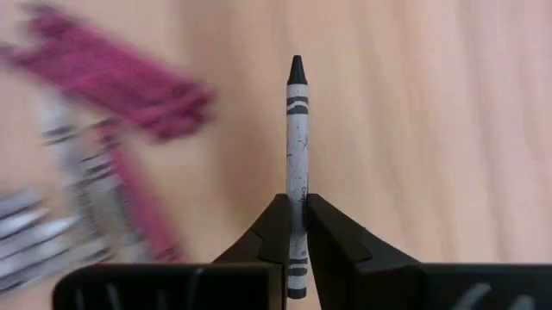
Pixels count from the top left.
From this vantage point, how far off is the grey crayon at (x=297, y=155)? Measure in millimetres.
102 millimetres

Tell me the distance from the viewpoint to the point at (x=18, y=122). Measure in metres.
0.136 metres

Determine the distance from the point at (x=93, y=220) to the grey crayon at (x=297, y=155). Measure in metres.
0.109 metres

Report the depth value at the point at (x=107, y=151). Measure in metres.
0.138 metres

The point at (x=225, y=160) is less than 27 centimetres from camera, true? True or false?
true

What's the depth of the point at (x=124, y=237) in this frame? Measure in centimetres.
14.1 centimetres

